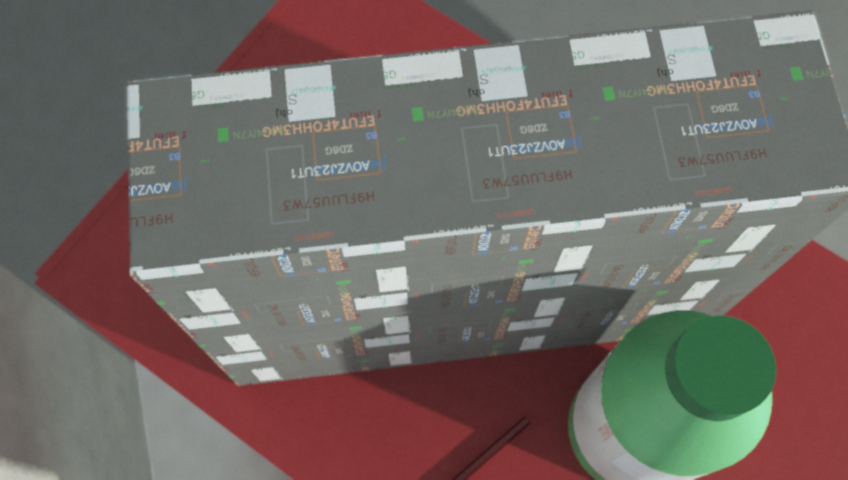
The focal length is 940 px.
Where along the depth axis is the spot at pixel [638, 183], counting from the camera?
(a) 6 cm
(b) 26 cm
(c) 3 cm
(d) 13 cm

(b)

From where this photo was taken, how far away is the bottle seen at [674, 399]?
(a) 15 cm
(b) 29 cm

(b)

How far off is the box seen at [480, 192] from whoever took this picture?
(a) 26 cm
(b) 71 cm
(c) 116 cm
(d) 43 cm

(a)

